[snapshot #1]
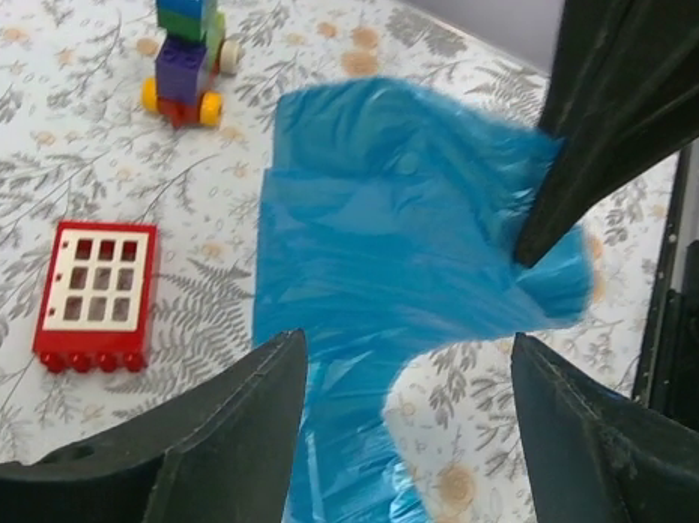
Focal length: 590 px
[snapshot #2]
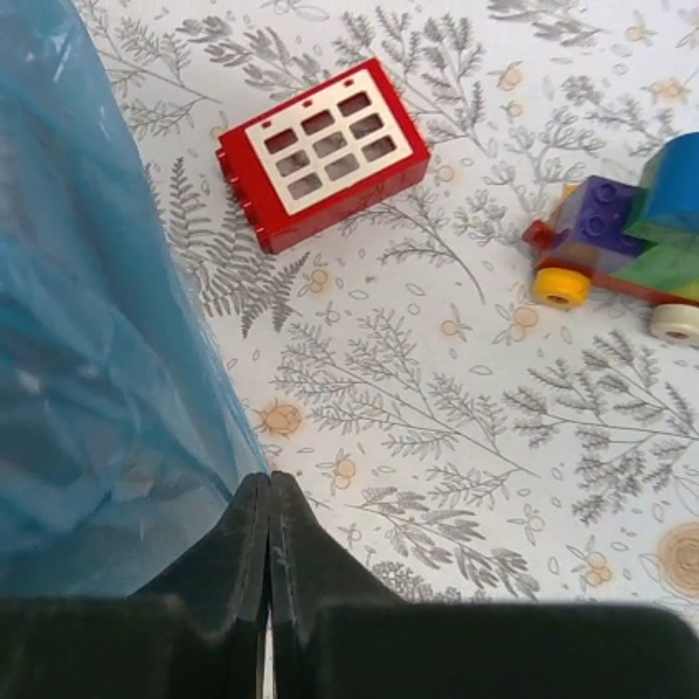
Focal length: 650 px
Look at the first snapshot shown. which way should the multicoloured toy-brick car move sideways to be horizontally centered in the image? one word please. right
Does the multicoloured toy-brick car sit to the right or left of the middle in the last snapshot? right
